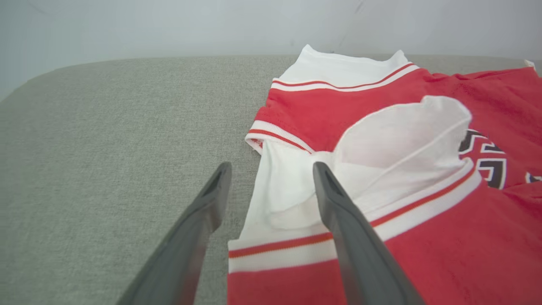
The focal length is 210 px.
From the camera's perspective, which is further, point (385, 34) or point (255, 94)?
point (385, 34)

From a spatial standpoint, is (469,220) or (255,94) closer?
(469,220)

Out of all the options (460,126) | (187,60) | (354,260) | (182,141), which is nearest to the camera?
(354,260)

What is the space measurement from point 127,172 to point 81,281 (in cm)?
7.4

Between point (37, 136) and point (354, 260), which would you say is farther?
point (37, 136)

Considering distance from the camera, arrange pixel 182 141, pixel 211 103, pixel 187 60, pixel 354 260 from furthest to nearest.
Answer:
pixel 187 60
pixel 211 103
pixel 182 141
pixel 354 260

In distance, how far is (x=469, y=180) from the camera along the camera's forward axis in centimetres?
11.8

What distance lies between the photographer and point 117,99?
0.214m

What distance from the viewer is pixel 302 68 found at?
237mm

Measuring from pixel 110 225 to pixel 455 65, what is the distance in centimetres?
40.6

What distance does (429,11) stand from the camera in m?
0.370

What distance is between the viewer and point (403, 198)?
0.122m

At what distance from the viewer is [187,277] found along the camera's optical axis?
0.203ft

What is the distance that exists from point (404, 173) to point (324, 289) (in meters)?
0.077

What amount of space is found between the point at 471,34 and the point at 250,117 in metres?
0.528

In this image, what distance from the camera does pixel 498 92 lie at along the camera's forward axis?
190mm

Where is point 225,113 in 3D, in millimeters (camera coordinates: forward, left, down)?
(196, 41, -31)

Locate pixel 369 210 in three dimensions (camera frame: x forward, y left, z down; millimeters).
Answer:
(121, -59, 37)

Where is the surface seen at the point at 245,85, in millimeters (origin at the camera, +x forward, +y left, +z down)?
(224, 26, -66)

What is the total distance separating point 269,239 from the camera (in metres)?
0.107

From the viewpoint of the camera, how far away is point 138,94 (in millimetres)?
218

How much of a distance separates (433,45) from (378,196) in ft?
1.581

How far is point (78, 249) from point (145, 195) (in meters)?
0.050
